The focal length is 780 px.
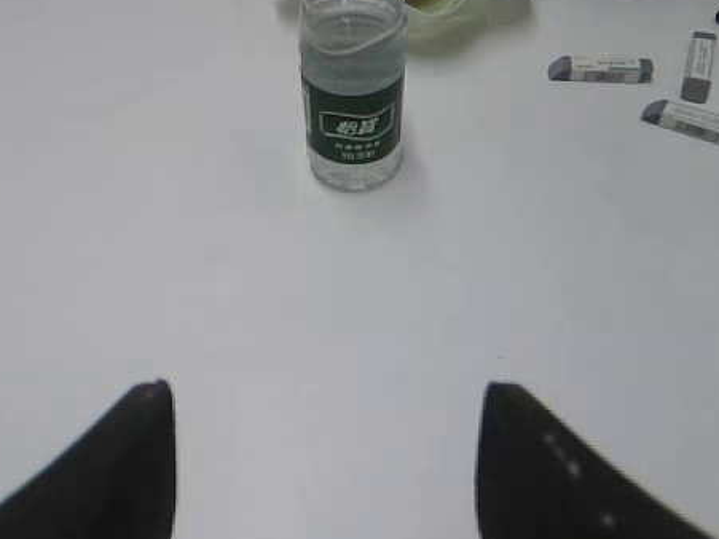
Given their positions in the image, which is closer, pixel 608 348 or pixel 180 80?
pixel 608 348

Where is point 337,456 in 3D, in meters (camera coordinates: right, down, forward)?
(-0.011, 0.087, 0.373)

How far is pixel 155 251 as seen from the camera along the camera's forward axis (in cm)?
45.2

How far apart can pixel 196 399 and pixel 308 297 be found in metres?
0.082

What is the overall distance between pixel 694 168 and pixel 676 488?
0.686 feet

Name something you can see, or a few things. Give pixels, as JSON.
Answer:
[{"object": "water bottle", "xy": [351, 75]}]

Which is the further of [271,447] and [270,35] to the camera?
[270,35]

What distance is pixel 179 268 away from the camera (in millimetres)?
444

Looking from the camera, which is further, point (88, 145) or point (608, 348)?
point (88, 145)

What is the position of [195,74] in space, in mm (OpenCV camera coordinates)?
(-119, -141, 555)

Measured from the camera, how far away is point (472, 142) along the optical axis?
0.505m

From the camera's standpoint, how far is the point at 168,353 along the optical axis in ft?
1.340

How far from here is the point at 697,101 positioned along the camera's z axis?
0.523 meters

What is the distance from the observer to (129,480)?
95 millimetres

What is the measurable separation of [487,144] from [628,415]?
7.66 inches

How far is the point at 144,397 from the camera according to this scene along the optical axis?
11.0cm

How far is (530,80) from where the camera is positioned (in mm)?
542

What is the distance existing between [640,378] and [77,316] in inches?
11.54
